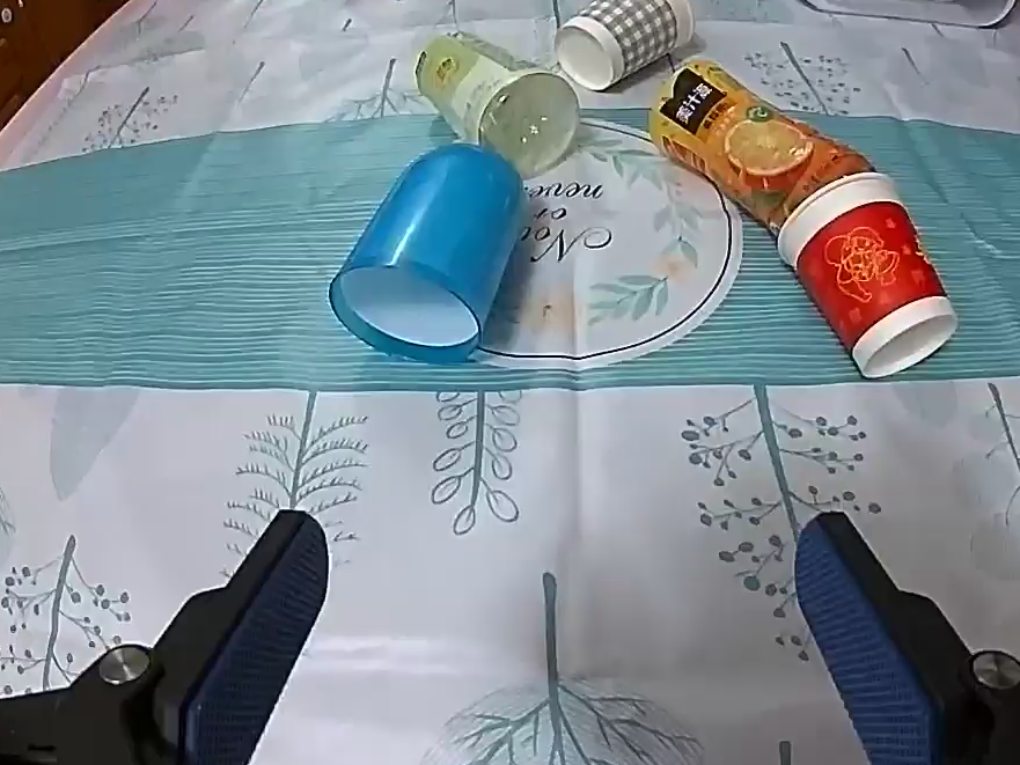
1. In a list sorted by increasing x-coordinate, would an object exactly at the image centre come before or after the red paper cup at [871, 276]?
A: before B: after
A
2. Were the wrist camera rolled upside down about its lens axis, would the grey checked paper cup at [628, 27] show up to the right or left of the red paper cup at [871, 276]?
A: left B: right
B
3. Adding atmospheric haze in post, where far objects fade toward gray, which of the grey checked paper cup at [628, 27] or the red paper cup at [871, 276] would fade more toward gray?
A: the grey checked paper cup B: the red paper cup
A
4. In a re-render with exponential distance fog, which would show weaker contrast, the grey checked paper cup at [628, 27] or the blue plastic cup at [431, 256]?
A: the grey checked paper cup B: the blue plastic cup
A
